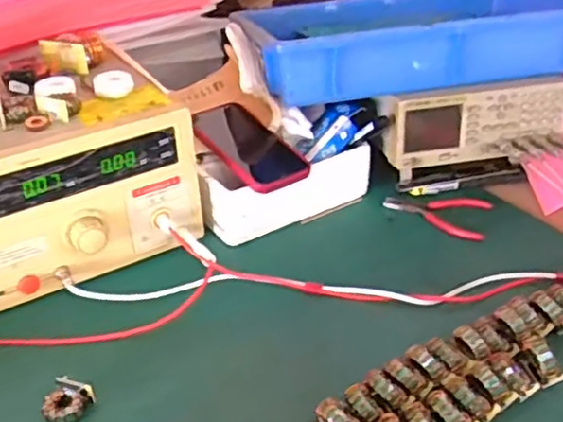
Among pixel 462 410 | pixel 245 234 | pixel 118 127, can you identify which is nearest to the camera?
pixel 462 410

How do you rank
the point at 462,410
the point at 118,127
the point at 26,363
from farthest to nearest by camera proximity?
the point at 118,127, the point at 26,363, the point at 462,410

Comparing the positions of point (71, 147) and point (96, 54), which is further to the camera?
point (96, 54)

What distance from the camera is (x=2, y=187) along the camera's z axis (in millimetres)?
587

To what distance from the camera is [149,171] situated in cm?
66.7

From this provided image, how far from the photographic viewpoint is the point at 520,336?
57.8 centimetres

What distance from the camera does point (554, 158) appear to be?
2.474 feet

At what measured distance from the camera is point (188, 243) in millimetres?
691

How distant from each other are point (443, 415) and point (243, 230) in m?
0.322

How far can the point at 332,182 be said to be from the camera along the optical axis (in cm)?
77.3

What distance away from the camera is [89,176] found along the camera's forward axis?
2.066ft

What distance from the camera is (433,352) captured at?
550mm

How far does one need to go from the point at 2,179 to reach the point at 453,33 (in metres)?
0.499

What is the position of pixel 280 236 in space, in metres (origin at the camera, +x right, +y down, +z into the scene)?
(-0.002, 0.031, 0.755)

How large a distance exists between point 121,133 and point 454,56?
0.391 m

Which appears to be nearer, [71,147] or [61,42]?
[71,147]

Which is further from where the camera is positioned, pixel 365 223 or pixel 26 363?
pixel 365 223

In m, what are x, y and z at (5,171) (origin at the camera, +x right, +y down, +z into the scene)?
(-0.254, -0.035, 0.583)

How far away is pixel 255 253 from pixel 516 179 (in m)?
0.353

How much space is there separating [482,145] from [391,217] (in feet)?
0.449

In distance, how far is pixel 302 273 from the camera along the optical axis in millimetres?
704

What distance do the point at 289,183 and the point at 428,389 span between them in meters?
0.290

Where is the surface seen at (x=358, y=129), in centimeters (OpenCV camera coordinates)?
(9.1, -9.7, 79.2)
